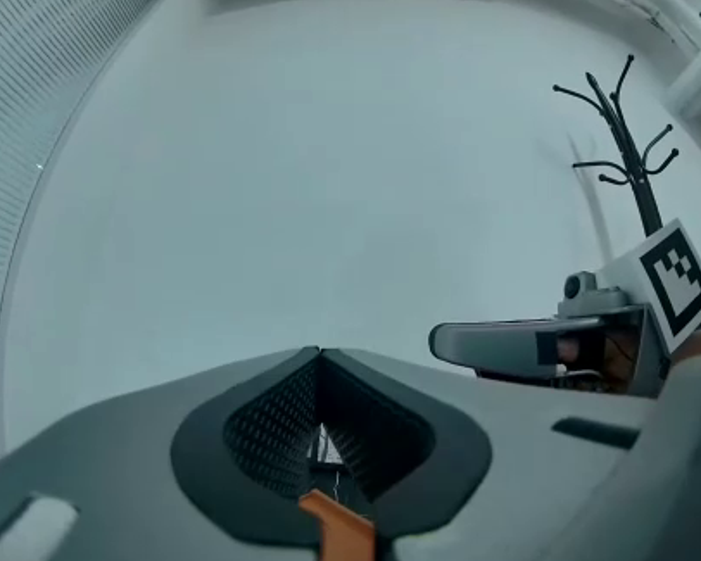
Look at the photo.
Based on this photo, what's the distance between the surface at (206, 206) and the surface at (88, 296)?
Roughly 55.1cm
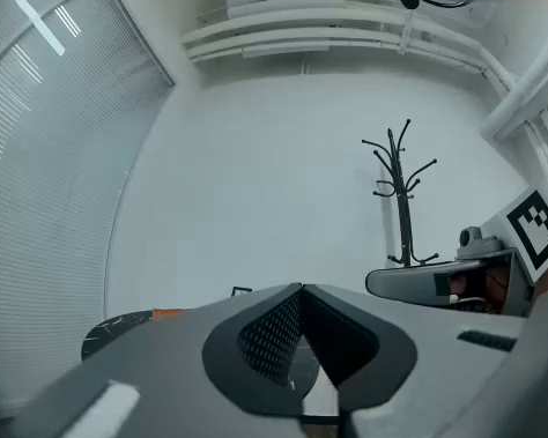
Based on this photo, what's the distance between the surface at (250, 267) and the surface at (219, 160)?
Roughly 80.9cm
